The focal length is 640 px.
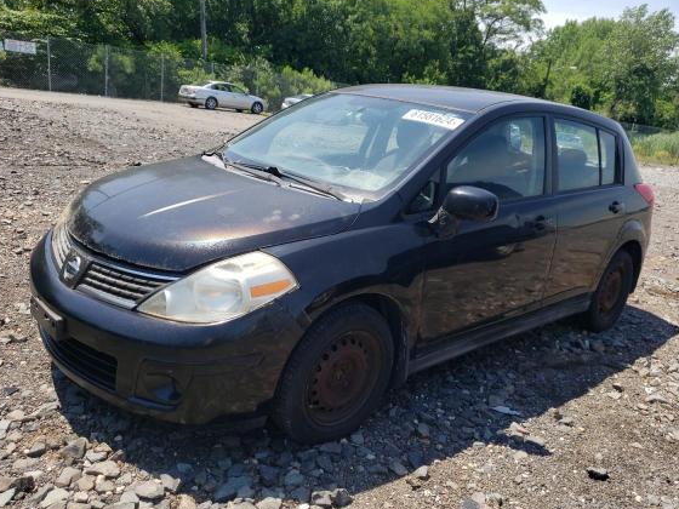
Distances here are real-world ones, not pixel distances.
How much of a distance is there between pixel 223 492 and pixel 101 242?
126cm

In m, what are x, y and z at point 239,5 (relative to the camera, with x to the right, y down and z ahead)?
(-6.84, -17.06, 44.25)

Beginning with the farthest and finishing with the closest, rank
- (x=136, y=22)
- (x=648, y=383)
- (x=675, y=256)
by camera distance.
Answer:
(x=136, y=22) → (x=675, y=256) → (x=648, y=383)

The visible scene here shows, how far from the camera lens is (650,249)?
8633 millimetres

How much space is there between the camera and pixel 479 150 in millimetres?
3784

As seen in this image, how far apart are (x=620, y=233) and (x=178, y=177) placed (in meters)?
3.38

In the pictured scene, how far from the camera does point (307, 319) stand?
2.88m

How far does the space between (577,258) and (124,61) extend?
30.7m

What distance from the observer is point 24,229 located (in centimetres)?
590

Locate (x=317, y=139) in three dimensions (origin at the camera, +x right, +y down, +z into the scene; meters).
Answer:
(-0.14, -0.71, 3.99)

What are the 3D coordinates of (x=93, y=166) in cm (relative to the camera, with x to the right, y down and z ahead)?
(-332, -119, 877)

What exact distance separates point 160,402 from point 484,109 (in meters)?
2.48

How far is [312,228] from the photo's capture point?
3.04 meters

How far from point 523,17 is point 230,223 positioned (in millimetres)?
59147

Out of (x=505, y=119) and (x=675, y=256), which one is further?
(x=675, y=256)

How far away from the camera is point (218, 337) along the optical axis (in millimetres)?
2695

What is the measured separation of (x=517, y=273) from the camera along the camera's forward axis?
4.01m

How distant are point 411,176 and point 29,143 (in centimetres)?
786

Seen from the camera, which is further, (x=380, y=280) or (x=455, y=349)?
(x=455, y=349)

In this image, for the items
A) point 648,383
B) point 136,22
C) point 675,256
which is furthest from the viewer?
point 136,22

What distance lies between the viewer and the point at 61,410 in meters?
3.25

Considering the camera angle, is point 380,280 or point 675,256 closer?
point 380,280

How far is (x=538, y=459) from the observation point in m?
3.39
